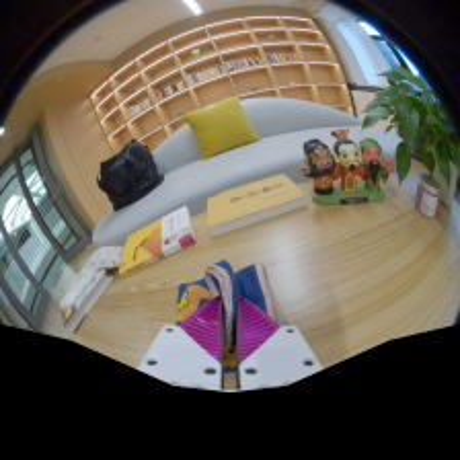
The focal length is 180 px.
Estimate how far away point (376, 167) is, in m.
0.239
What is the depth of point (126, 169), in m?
0.832
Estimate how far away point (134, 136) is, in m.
2.230
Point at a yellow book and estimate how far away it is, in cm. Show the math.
Location: (265, 198)
Endpoints: (207, 217), (299, 187)
Apparent size = sqrt((299 - 207)^2 + (217 - 187)^2) = 97 px
Real size: about 20.5 cm
Distance = focal length * real size / apparent size = 180 * 20.5 / 97 = 38.0 cm
